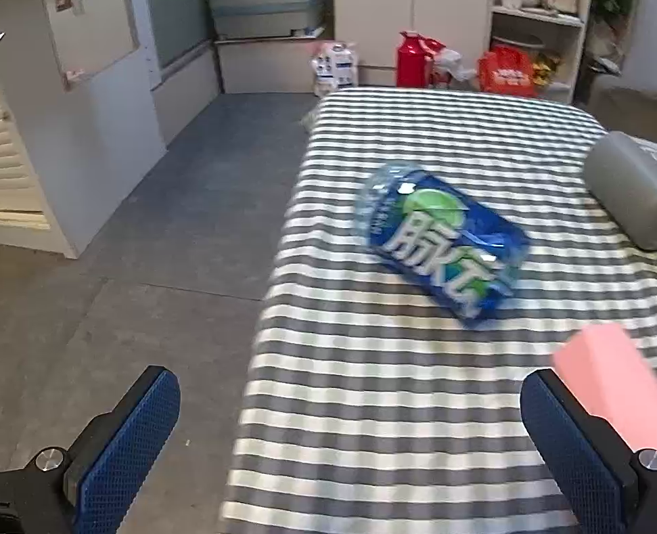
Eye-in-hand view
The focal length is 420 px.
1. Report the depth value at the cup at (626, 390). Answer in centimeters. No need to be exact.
16 cm
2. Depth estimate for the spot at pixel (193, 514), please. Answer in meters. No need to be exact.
0.62 m
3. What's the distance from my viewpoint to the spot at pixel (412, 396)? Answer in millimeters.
229 mm
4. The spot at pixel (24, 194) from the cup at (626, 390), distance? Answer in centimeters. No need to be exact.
137 cm
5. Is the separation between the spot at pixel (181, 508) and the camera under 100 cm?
yes
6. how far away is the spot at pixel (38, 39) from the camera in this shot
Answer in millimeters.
764 mm
